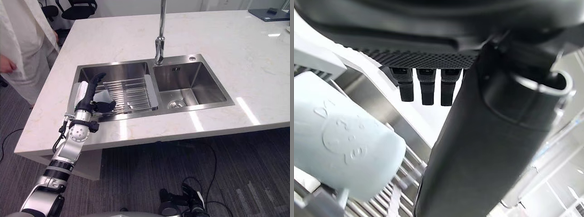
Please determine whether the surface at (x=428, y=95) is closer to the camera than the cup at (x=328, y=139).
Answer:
No
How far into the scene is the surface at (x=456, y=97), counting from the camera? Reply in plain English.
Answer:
The camera is separated from the surface at (x=456, y=97) by 5.9 cm.
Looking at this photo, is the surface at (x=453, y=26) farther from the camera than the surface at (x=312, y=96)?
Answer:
No
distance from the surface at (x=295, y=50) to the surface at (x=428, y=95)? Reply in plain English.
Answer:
The vector from the surface at (x=295, y=50) to the surface at (x=428, y=95) has a length of 13.2 cm.
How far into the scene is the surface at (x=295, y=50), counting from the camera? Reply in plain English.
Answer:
In this image, the depth of the surface at (x=295, y=50) is roughly 14.9 cm.
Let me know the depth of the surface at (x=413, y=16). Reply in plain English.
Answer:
The distance from the camera to the surface at (x=413, y=16) is 4.2 cm.
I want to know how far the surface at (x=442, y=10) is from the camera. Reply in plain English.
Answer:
The distance from the camera to the surface at (x=442, y=10) is 4.0 cm.
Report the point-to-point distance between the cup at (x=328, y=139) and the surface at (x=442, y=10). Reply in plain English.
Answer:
A straight line from the cup at (x=328, y=139) to the surface at (x=442, y=10) would be 13.7 cm long.
